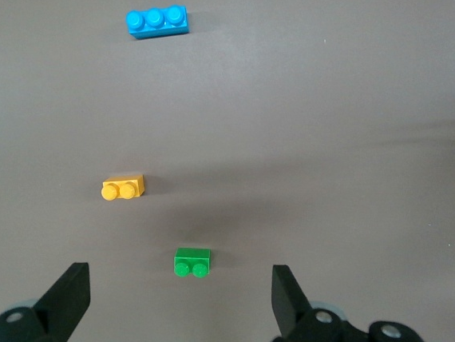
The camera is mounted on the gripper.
Looking through the wrist camera, the vertical separation between the gripper's forward line and the blue three-stud brick at (x=156, y=21) is 23.8 centimetres up.
Lining my fingers up with the blue three-stud brick at (x=156, y=21) takes a sideways move of 6.0 centimetres left.
Distance from the claw tips to the yellow block is estimated at 37.7 centimetres.
Distance from the claw tips to the green two-stud brick at (x=192, y=262) is estimated at 40.4 centimetres.
Depth-wise, along the approach, the blue three-stud brick at (x=156, y=21) lies in front of the fingers by 33.4 centimetres.
